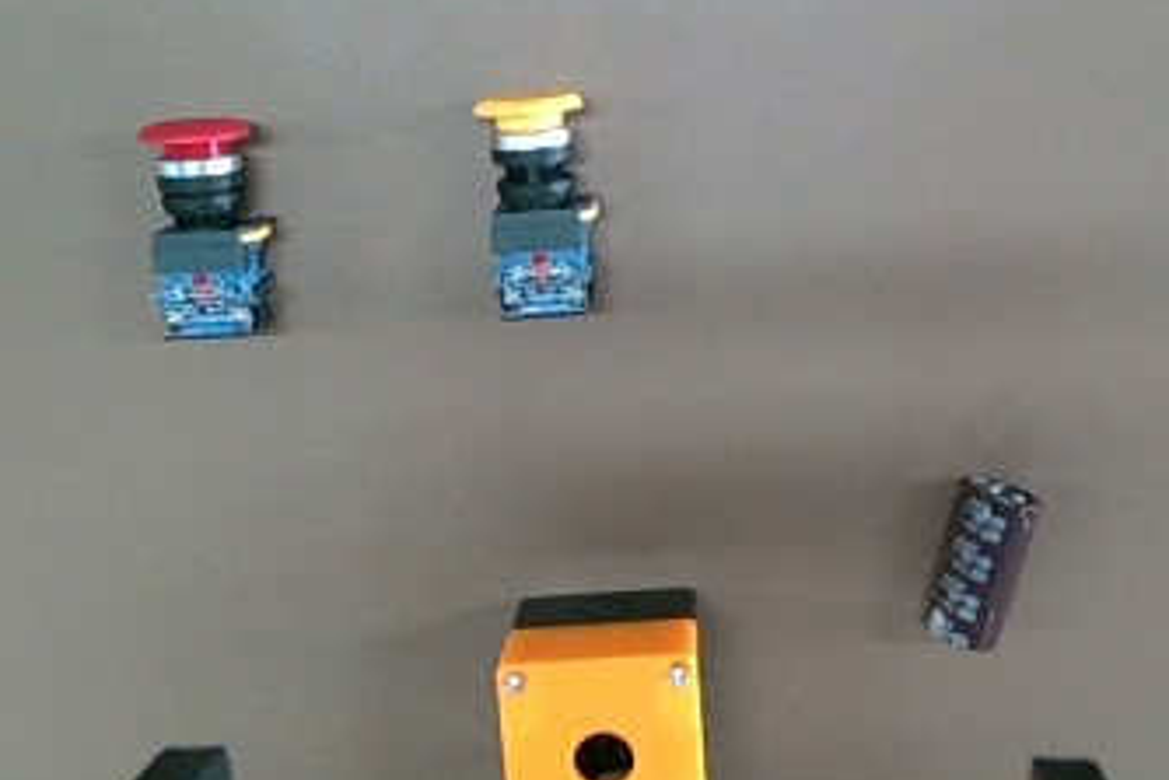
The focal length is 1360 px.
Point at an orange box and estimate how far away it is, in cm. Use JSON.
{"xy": [603, 757], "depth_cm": 50.5}
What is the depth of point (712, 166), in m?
0.51
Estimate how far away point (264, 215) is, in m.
0.51
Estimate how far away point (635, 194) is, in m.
0.51
